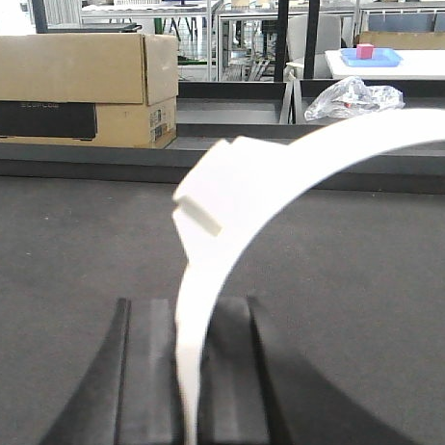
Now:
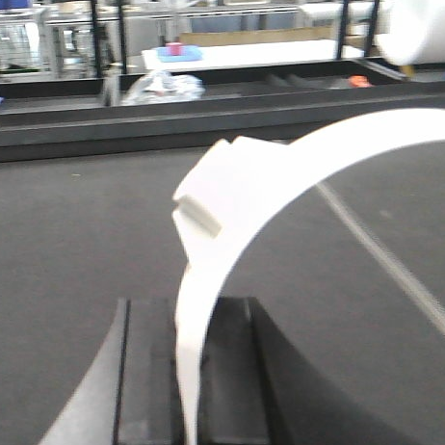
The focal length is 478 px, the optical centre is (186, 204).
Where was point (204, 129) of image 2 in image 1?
[431, 169]
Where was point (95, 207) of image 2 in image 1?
[288, 260]
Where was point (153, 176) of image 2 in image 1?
[359, 225]
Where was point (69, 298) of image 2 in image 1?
hidden
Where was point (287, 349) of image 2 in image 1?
on the gripper
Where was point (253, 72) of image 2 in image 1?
out of view
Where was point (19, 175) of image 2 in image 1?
hidden
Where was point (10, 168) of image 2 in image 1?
hidden
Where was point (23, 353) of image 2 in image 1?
out of view
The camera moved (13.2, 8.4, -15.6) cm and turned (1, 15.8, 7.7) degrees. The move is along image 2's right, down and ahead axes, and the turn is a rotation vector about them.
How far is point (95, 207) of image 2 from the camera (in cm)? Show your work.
In image 1: (288, 260)
Lens distortion: small
With the camera's turn undone = (288, 260) rotated by (-1, -15.8, -7.7) degrees = (162, 262)
Parallax in x = 162 - 95 = 67 px
Pixels from centre = 162 - 186 = -24 px
Depth = (focal length × move right - pixels from centre × move ahead) / parallax = (478 × 13.2 - (-24) × (-15.6)) / 67 = (6309.6 - 374.4) / 67 = 5935.2 / 67 = 88.6 cm
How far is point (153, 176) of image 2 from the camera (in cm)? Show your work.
In image 1: (359, 225)
Lens distortion: small
With the camera's turn undone = (359, 225) rotated by (-1, -15.8, -7.7) degrees = (222, 218)
Parallax in x = 222 - 153 = 69 px
Pixels from centre = 222 - 186 = 36 px
Depth = (focal length × move right - pixels from centre × move ahead) / parallax = (478 × 13.2 - 36 × (-15.6)) / 69 = (6309.6 - (-561.6)) / 69 = 6871.2 / 69 = 99.6 cm
